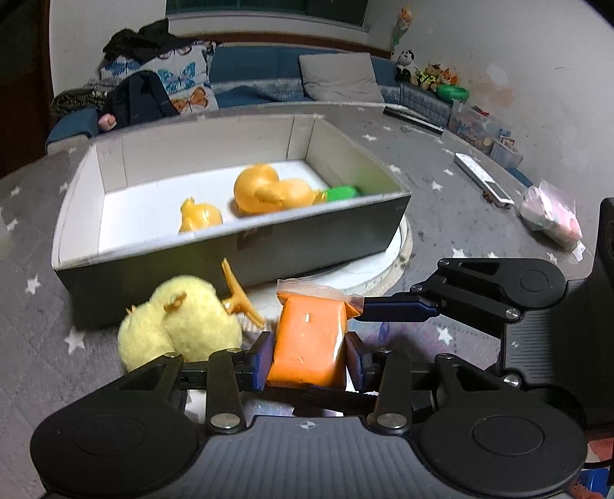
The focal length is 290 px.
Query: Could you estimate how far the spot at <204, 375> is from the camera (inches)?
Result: 3.6
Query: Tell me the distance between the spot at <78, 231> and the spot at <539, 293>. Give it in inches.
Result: 12.2
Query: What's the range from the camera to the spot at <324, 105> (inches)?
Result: 23.5
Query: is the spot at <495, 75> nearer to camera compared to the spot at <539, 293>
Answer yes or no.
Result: No.
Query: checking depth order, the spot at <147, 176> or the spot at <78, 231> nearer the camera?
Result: spot at <78, 231>
